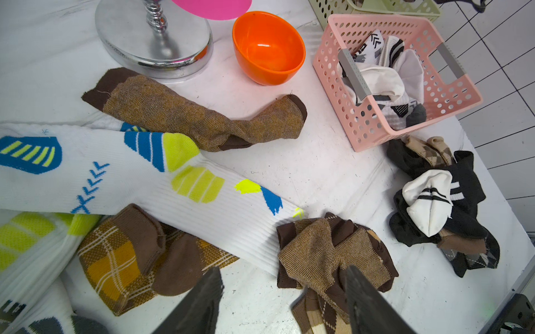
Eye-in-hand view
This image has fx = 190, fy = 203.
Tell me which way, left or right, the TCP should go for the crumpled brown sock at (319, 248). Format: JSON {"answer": "right"}
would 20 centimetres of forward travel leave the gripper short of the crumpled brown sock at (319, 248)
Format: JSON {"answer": false}
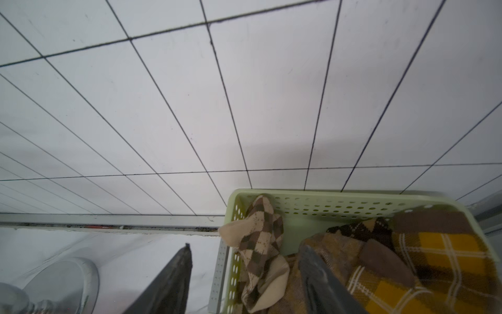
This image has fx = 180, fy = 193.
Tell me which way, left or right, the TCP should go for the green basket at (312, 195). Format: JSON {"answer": "right"}
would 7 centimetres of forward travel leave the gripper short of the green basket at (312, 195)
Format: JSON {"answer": true}
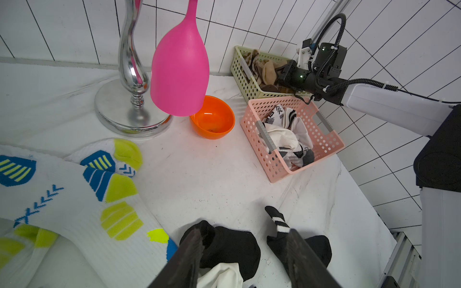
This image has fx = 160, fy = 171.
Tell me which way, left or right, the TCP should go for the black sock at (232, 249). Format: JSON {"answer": "left"}
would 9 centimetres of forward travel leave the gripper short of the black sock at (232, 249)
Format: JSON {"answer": true}
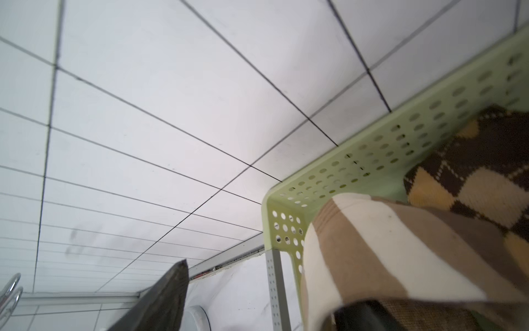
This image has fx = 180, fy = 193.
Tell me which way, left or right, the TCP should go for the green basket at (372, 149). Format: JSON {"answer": "right"}
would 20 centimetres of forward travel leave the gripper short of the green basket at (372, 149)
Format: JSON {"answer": false}
